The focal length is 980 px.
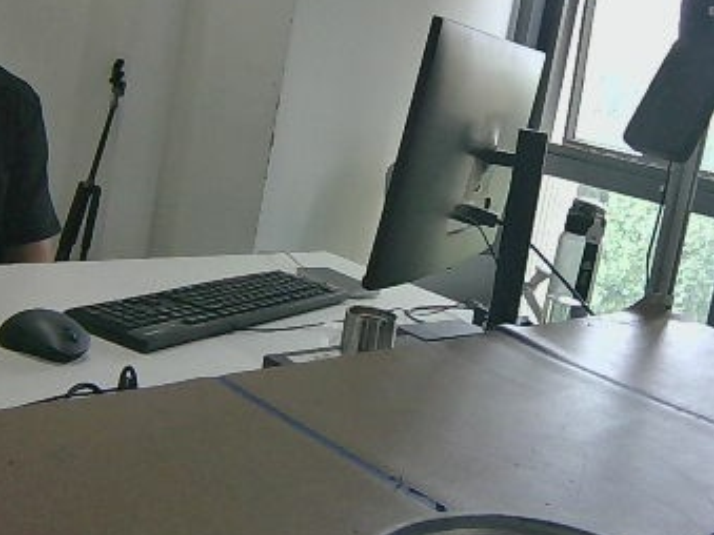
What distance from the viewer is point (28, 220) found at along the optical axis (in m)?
1.592

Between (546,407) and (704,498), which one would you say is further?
(546,407)

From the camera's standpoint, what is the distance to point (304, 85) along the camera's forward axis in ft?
8.287

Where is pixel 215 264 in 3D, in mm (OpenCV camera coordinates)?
(-234, -7, 1683)

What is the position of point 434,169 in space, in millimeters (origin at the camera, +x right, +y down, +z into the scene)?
(92, -116, 1155)

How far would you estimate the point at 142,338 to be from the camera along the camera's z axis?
3.960ft

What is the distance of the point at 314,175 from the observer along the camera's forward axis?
104.32 inches

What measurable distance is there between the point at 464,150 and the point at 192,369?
421 millimetres

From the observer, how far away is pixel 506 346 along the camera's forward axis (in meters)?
1.114

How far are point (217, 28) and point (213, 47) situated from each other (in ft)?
0.168

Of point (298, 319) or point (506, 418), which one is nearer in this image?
point (506, 418)

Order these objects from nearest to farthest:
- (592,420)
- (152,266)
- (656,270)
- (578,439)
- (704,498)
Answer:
(704,498), (578,439), (592,420), (656,270), (152,266)

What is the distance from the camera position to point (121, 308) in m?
1.288

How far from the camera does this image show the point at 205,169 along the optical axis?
265.7 centimetres

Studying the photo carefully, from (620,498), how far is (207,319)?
27.31 inches

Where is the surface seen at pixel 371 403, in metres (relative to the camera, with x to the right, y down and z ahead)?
(0.014, 0.117, 0.865)

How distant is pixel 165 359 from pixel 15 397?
20.0cm

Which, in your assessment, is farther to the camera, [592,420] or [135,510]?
[592,420]

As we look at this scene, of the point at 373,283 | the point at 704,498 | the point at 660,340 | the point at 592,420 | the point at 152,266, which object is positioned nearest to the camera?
the point at 704,498

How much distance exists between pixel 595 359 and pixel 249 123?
5.275ft

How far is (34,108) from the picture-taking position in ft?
5.272

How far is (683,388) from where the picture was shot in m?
1.058

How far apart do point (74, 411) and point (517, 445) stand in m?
0.348
